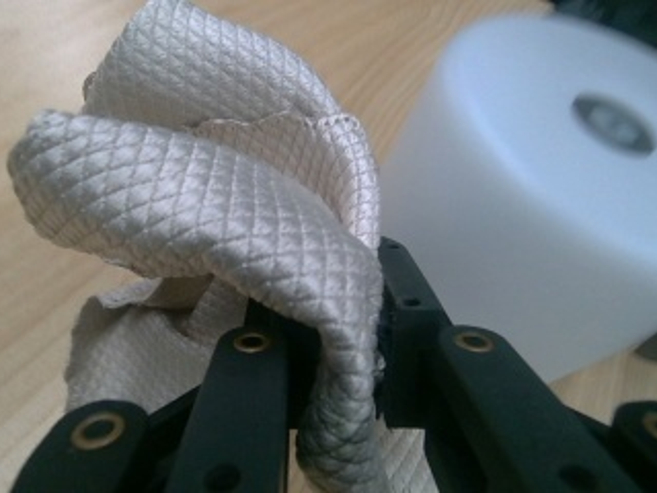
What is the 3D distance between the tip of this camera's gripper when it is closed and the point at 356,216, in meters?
0.030

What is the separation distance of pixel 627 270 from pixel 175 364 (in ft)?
0.313

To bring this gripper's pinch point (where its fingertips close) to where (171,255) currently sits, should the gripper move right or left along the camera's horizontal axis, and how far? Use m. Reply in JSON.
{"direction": "left", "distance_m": 0.025}

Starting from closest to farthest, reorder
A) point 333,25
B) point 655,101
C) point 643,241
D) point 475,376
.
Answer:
point 475,376 < point 643,241 < point 655,101 < point 333,25

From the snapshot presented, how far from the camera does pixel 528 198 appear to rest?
88 mm

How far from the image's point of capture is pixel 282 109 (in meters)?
0.079

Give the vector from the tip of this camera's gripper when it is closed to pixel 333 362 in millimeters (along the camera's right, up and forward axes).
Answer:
(0, -12, -42)

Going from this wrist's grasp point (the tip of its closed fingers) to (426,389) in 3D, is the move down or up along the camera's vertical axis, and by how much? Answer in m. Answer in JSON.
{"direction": "down", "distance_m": 0.018}

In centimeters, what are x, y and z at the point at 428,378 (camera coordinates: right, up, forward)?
(1.7, -2.2, 7.7)

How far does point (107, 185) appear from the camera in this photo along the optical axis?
2.49 inches

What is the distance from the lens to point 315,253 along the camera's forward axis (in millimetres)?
69

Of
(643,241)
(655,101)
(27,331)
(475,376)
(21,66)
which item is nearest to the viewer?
(475,376)

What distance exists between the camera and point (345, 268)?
0.231 ft

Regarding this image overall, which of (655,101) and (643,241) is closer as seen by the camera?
(643,241)

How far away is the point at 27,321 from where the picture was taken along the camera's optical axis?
0.154 metres

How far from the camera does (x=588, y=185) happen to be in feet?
0.295

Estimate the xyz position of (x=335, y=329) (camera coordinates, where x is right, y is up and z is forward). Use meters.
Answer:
(0.001, -0.013, 0.069)

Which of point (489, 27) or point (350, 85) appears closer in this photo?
point (489, 27)

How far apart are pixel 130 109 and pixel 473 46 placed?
3.08 inches

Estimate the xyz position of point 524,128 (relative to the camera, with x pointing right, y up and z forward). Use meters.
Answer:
(0.040, 0.024, 0.095)

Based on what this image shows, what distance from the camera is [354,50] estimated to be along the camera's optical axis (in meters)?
0.305

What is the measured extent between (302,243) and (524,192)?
4.7 centimetres

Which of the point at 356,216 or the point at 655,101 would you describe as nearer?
the point at 356,216

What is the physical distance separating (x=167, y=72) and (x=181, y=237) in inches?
1.19

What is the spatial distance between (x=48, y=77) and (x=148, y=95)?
0.195 meters

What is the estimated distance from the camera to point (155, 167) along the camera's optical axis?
0.209 feet
